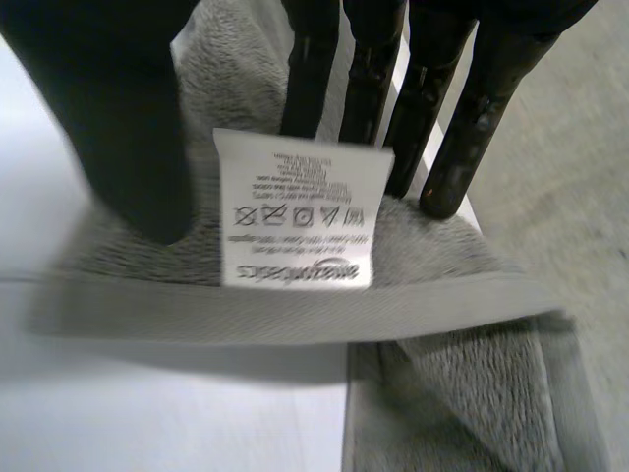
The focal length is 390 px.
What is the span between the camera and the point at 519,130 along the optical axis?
0.669 meters

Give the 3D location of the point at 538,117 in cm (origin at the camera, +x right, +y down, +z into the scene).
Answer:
(38.7, -19.6, 65.4)

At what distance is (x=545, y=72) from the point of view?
2.162 ft

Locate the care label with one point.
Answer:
(300, 210)

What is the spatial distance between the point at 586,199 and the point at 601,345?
215mm

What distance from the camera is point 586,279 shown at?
1.850 ft

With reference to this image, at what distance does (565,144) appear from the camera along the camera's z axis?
24.33 inches

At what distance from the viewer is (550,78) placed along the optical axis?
0.653m

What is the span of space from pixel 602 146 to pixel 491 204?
0.177 meters

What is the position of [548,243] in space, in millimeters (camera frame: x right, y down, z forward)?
(374, 17, 605)

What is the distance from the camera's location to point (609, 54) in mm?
604

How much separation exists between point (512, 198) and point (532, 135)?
11.2 centimetres

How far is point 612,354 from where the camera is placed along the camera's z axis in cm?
52.7

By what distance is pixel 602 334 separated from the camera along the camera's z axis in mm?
538

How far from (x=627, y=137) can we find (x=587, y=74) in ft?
0.418
